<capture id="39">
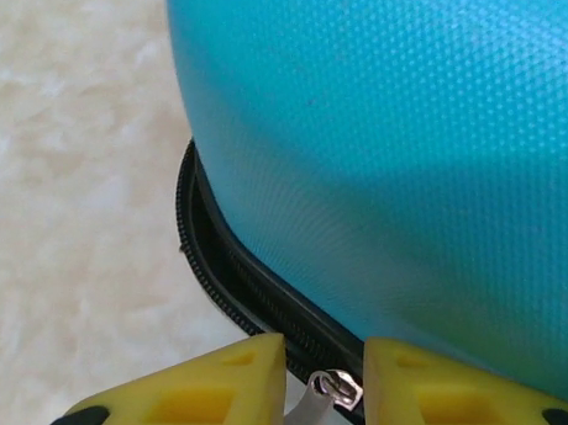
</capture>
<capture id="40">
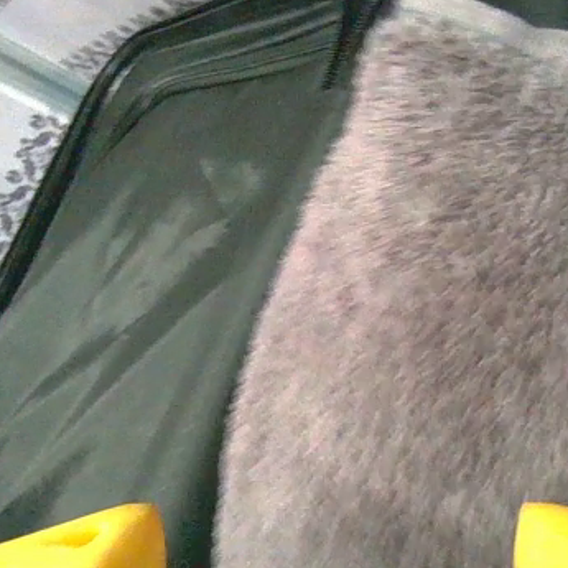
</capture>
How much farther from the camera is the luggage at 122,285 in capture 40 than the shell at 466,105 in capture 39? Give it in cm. 30
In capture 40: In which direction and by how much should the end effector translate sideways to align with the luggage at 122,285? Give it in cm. left by 12
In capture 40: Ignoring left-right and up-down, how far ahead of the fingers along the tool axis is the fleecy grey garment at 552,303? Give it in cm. 3
